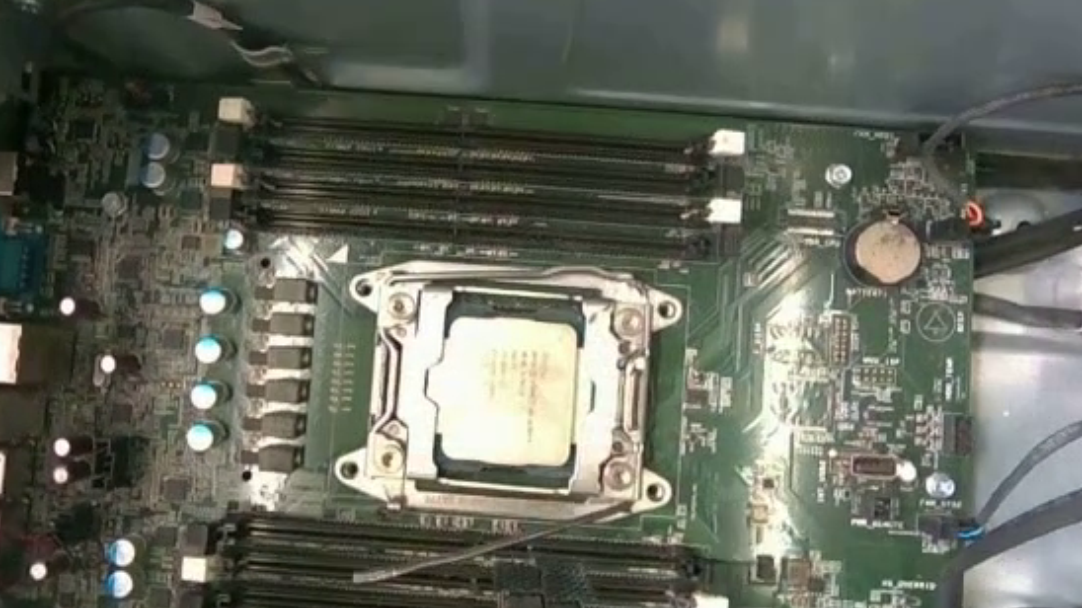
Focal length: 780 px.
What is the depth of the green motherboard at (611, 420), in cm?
24.3
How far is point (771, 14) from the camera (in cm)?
18.4
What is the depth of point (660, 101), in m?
0.246
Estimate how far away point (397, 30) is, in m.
0.211
